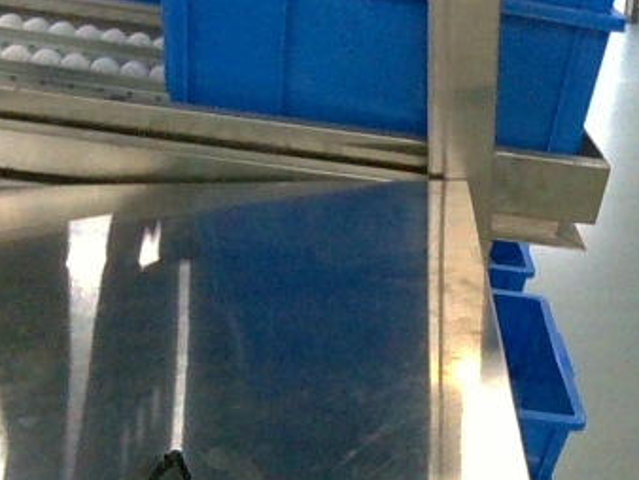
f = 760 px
Measured from the camera, the point at 320,46 is 80.2 centimetres away.
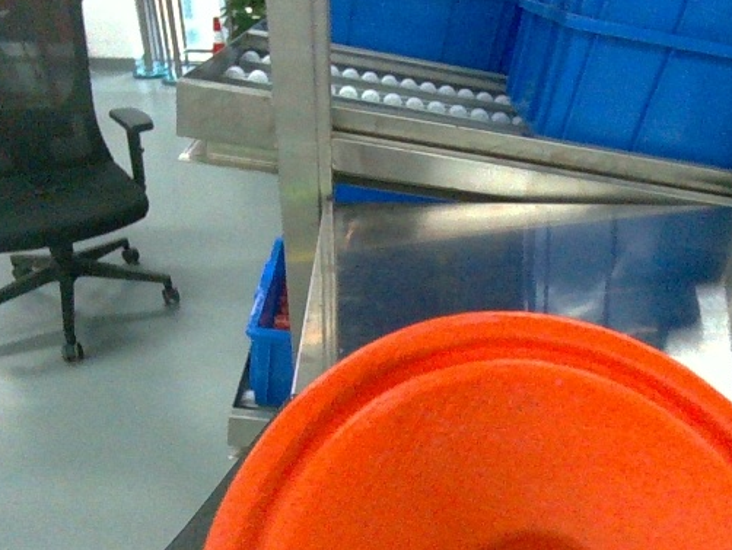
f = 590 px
Measured from the camera, the point at 645,517 is 7.8 centimetres away.
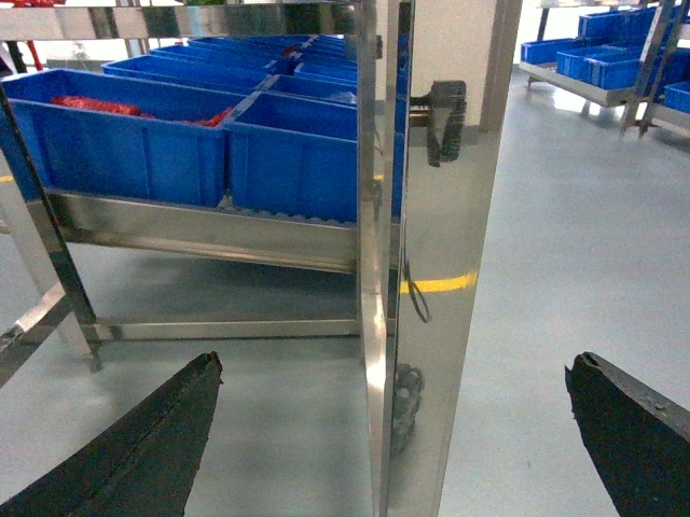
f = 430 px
Measured from the camera, the point at 87,97 is 106.2 centimetres away.
